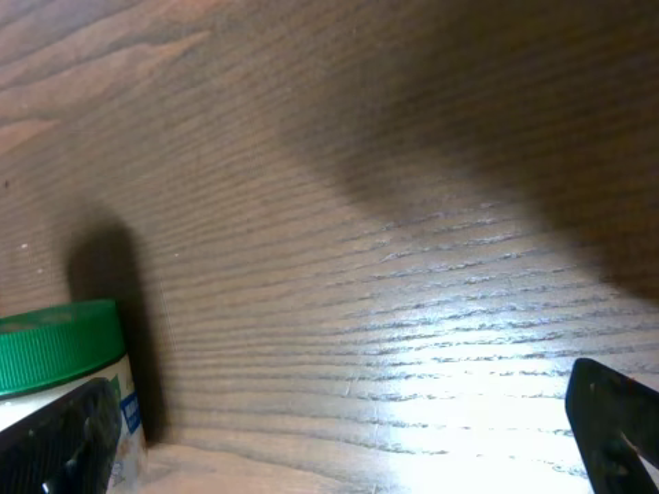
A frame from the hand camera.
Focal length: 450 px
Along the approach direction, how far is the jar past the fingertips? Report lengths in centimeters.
Close to 6.3cm.
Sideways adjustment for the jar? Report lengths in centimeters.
My estimate is 11.7cm to the left.
